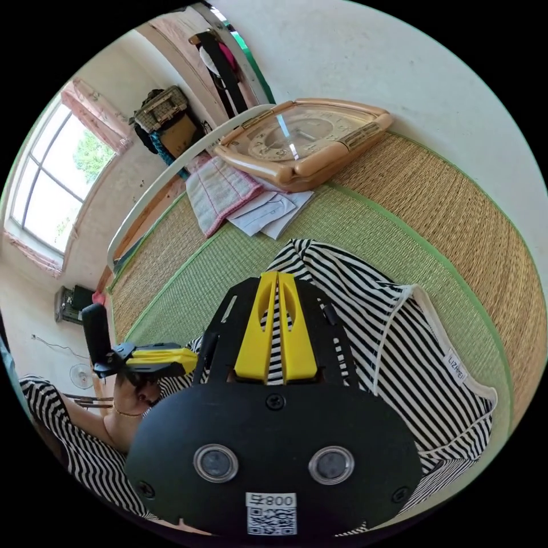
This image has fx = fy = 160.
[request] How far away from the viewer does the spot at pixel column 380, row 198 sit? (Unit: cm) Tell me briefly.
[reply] Approximately 23 cm.
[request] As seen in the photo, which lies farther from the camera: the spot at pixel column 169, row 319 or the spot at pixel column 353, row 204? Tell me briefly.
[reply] My answer is the spot at pixel column 169, row 319.
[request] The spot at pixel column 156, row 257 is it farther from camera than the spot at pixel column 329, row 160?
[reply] Yes.
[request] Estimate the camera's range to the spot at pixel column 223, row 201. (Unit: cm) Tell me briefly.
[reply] Approximately 34 cm.
